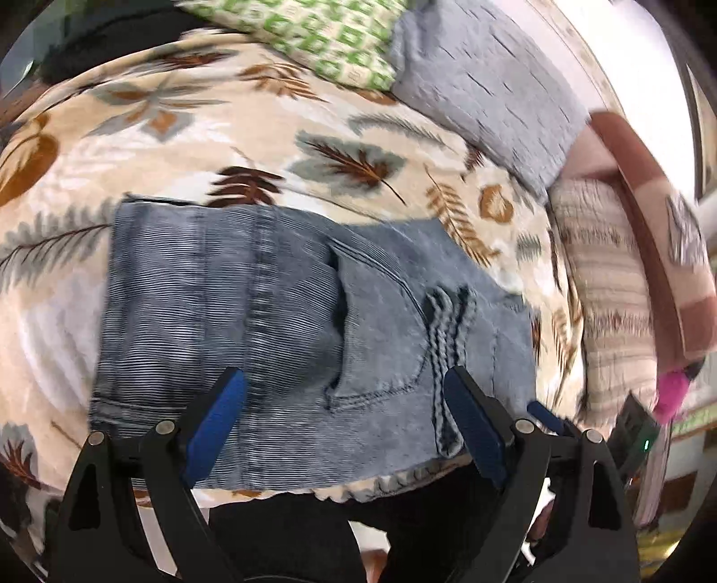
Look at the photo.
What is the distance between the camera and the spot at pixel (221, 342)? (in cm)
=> It's 13.0 centimeters away.
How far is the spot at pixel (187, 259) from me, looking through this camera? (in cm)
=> Maybe 13.6 centimeters.
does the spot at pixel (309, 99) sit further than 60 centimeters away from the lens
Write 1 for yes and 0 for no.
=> 0
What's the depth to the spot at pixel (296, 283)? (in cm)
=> It's about 15.5 centimeters away.
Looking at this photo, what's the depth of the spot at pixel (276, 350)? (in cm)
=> 13.9 centimeters from the camera.
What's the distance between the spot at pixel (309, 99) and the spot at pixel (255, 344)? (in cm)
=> Approximately 35.2 centimeters.
